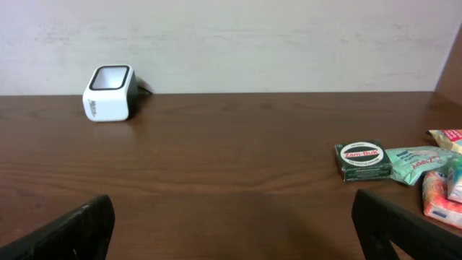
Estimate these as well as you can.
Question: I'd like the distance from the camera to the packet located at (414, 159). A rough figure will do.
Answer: It's about 34 cm away.

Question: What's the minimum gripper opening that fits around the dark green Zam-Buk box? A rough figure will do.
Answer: Maybe 7 cm.

